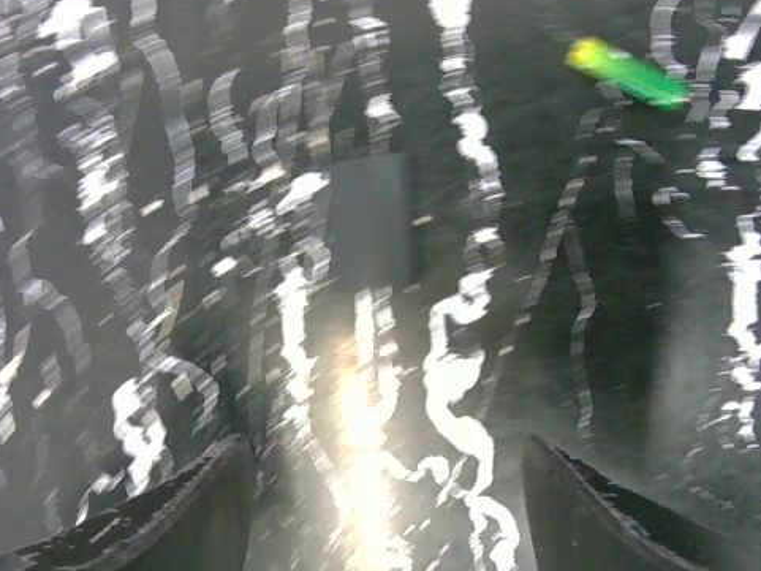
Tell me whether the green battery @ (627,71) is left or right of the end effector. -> That's right.
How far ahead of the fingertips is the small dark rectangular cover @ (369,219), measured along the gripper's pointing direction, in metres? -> Close to 0.147 m.
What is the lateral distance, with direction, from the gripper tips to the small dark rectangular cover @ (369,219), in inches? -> About 0.4 in to the left, I think.
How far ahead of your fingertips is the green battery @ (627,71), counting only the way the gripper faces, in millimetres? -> Roughly 155 mm.
